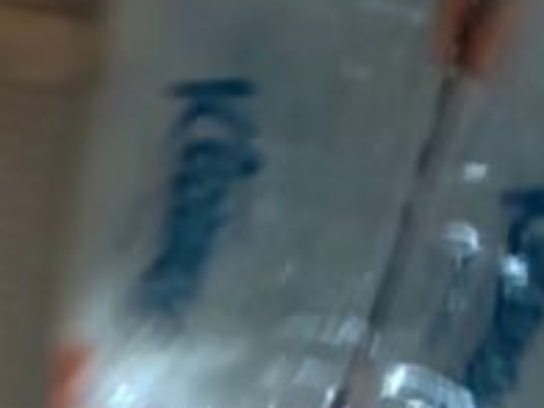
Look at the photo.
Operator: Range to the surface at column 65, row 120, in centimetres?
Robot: It's 15.4 cm away.
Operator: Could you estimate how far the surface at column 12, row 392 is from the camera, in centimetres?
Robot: 17.1 cm from the camera.
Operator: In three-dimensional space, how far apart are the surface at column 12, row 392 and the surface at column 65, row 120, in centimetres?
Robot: Around 5.6 cm, point to point.
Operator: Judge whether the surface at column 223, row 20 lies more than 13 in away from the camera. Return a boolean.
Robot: false
